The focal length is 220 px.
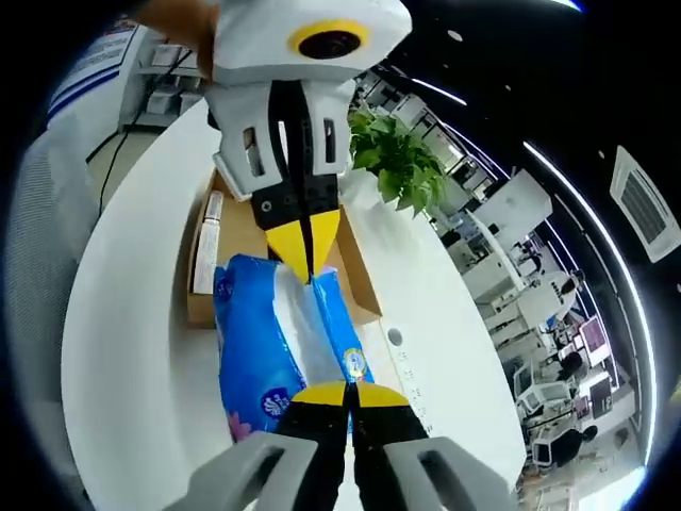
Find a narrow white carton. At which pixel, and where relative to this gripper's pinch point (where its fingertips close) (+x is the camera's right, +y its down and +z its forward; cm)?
[208, 243], offset (-19.7, -9.7, 12.1)

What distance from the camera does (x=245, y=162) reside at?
0.292 ft

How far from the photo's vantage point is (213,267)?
237mm

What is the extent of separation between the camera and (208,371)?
219mm

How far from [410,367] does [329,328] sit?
359 millimetres

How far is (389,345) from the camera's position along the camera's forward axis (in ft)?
1.409

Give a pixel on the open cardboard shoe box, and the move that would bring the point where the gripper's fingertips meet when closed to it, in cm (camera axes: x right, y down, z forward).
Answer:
[355,279], offset (-0.1, -4.7, 31.0)

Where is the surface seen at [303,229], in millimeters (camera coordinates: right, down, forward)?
(-28, -28, 131)

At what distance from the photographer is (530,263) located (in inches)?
153.14

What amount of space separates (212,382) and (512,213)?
5.939 metres

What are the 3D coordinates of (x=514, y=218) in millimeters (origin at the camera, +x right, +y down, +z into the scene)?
(3927, -1353, 4206)

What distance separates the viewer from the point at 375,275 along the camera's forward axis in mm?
536

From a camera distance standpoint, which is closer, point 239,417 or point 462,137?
point 239,417

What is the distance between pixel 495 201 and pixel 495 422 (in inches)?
219.02

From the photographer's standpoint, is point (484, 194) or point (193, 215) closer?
point (193, 215)

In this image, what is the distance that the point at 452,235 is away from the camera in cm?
359.4

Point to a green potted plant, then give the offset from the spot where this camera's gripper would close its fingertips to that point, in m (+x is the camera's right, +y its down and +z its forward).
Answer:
(399, 153), offset (0.122, -0.385, 0.407)

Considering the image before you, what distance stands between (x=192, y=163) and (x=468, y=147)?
6723 millimetres

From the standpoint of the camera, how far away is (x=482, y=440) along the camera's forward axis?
40.9 centimetres

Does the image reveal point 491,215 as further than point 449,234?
Yes
